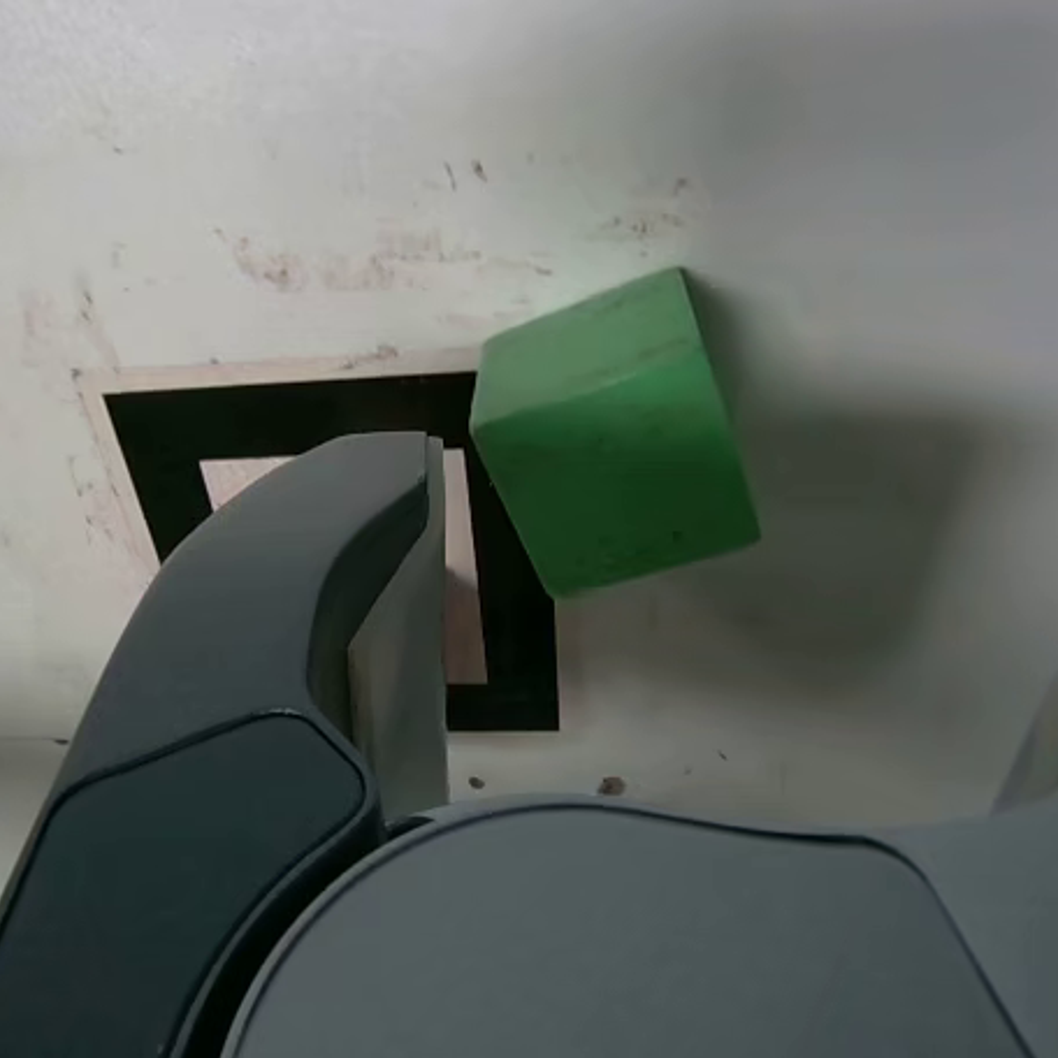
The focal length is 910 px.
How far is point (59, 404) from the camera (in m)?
0.20
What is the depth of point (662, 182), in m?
0.16
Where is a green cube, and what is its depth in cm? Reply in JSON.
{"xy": [599, 430], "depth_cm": 15.1}
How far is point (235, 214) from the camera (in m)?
0.17
